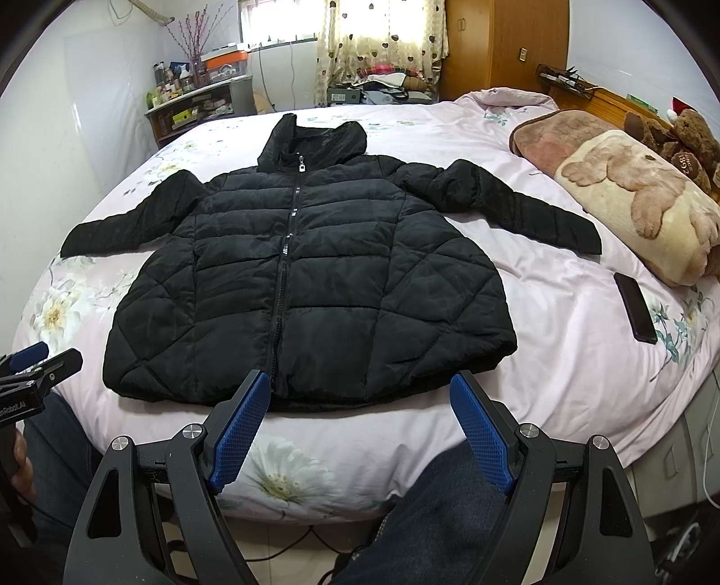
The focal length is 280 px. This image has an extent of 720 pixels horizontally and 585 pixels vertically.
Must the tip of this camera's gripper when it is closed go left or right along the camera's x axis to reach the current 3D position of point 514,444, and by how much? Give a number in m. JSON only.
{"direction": "right", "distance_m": 0.045}

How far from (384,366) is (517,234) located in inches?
13.75

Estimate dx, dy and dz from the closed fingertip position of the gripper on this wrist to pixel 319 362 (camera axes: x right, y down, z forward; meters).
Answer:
(-0.035, 0.016, 0.110)

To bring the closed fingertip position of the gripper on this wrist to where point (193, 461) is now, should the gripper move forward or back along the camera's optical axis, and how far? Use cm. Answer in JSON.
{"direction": "back", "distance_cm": 7.1}

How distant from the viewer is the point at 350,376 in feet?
0.768

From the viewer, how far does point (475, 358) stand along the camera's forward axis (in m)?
0.205

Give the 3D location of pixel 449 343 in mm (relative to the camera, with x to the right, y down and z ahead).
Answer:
(74, 34, 214)

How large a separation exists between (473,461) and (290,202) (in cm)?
44.3

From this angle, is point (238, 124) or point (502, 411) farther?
point (238, 124)

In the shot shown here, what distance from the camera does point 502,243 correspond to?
389 millimetres

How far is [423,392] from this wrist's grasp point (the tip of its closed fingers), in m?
0.115

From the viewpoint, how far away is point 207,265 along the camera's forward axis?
1.075 feet

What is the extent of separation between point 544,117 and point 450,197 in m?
0.689

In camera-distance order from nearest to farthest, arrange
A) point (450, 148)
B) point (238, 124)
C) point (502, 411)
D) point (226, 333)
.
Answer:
point (502, 411) < point (226, 333) < point (450, 148) < point (238, 124)

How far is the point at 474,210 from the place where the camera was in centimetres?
42.9

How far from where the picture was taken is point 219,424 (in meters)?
0.076

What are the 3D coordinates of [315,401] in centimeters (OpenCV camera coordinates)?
(-3.6, 8.6, 22.7)

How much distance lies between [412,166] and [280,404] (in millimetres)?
481

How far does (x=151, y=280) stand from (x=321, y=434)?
0.970 ft

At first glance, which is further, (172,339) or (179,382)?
(172,339)

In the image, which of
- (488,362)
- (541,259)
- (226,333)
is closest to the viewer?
(488,362)

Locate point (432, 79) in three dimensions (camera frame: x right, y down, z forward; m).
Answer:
(0.541, -1.605, 1.454)

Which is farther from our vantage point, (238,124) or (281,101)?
(281,101)

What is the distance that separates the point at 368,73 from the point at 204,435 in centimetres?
202.2

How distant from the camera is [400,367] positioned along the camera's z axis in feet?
0.728

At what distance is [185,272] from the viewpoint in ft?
1.041

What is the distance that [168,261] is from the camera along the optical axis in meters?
0.316
